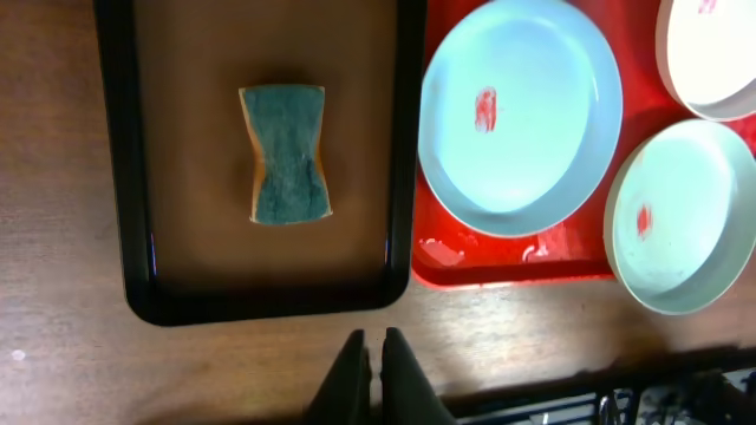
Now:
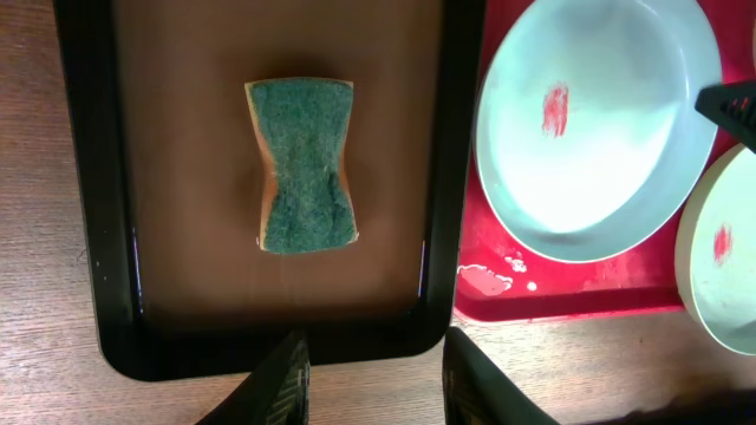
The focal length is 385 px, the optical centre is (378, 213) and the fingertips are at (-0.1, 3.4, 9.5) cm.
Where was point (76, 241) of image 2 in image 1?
[100, 218]
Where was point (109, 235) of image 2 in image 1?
[131, 210]
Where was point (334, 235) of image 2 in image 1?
[312, 210]
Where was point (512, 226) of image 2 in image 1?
[451, 206]
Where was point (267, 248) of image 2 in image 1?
[257, 220]
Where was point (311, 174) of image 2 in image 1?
[291, 161]
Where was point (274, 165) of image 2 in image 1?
[262, 154]
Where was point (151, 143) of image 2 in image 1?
[164, 136]
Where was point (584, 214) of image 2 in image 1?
[517, 195]
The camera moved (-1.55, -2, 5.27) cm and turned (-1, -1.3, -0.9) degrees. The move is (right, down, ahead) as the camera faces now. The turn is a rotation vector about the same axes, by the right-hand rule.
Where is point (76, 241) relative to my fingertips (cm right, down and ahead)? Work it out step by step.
In image 1: (100, 218)
Lens distortion: small
Corrected for the turn = (100, 218) rotated by (1, 1.3, 0.9) degrees = (113, 207)
Parallax in x = 113 − 76 = 37 px
Pixels from centre = 113 − 378 = -265 px
Depth = (focal length × move right − pixels from centre × move ahead) ÷ parallax = (385 × (-1.55) − (-265) × 5.27) ÷ 37 = (-596.75 − (-1396.55)) ÷ 37 = 799.8 ÷ 37 = 21.6 cm
Right of the camera ≈ -17.2 cm
Down from the camera ≈ 1.6 cm
Offset = (right, down, depth) − fingertips = (-17.2, 1.6, 21.6) − (-0.1, 3.4, 9.5) = (-17.1, -1.8, 12.1) cm
Between the fingers? no
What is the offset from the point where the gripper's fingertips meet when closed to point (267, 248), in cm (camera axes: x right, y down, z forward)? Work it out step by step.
In image 1: (257, 220)
Lens distortion: small
Corrected for the turn = (257, 220) rotated by (1, 1.3, 0.9) degrees = (267, 211)
Parallax in y = 211 − 248 = -37 px
Pixels from centre = 211 − 213 = -2 px
Depth = (focal length × move down − pixels from centre × move ahead) ÷ parallax = (385 × (-2) − (-2) × 5.27) ÷ (-37) = (-770 − (-10.54)) ÷ (-37) = -759.46 ÷ (-37) = 20.5 cm
Right of the camera = (x − centre x) × depth ÷ focal length = (267 − 378) × 20.5 ÷ 385 = -5.9 cm
Down from the camera = (y − centre y) × depth ÷ focal length = (248 − 213) × 20.5 ÷ 385 = 1.9 cm
Offset = (right, down, depth) − fingertips = (-5.9, 1.9, 20.5) − (-0.1, 3.4, 9.5) = (-5.8, -1.5, 11.0) cm
Between the fingers? no
